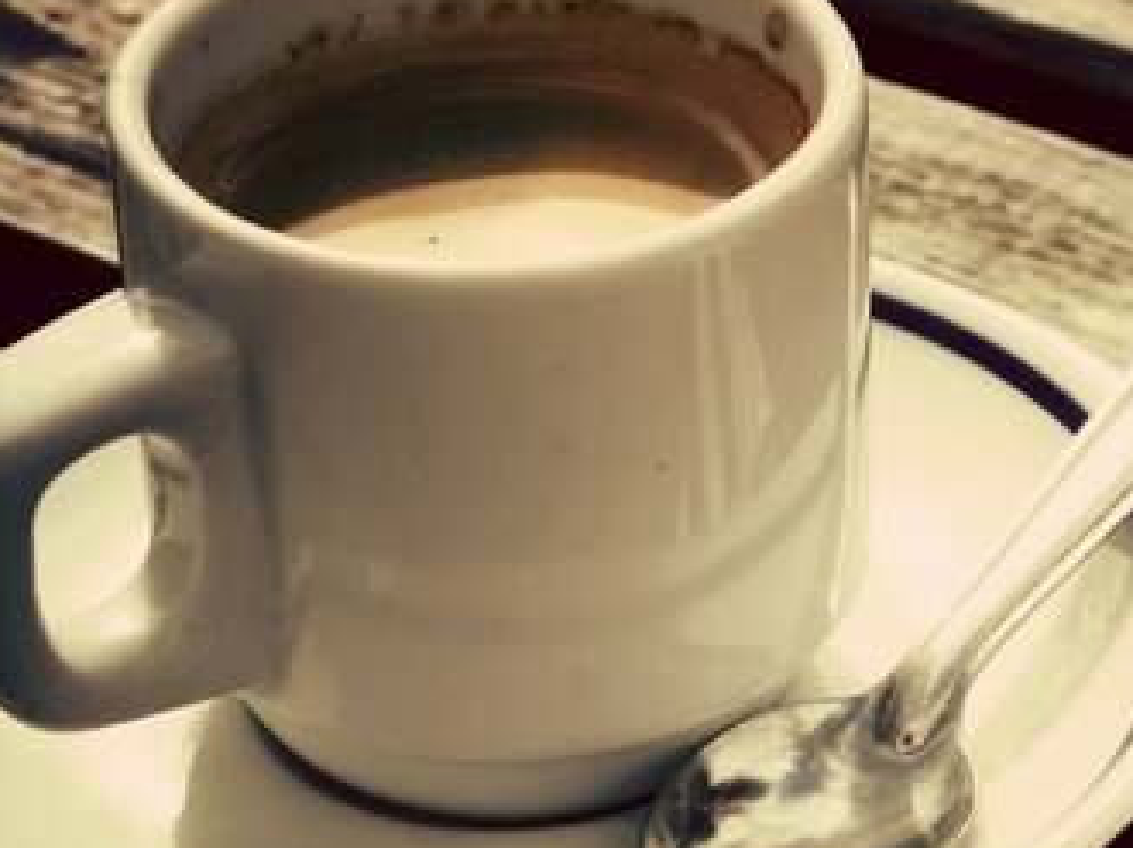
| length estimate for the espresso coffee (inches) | 2.3 |
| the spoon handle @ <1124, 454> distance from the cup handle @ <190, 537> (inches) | 3.2 |
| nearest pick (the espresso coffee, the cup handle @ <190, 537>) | cup handle |
